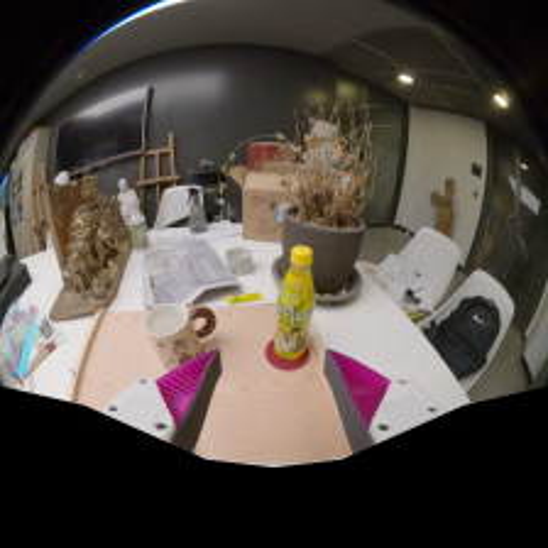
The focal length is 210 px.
Q: Which one is more distant from the lens: the yellow bottle near (297, 294) or the small cup near (170, 319)?
A: the small cup
Q: width of the yellow bottle near (297, 294)?
A: 5.4 cm
Q: From where this photo was taken, how far away is the red disc near (277, 363)?
A: 39.2 cm
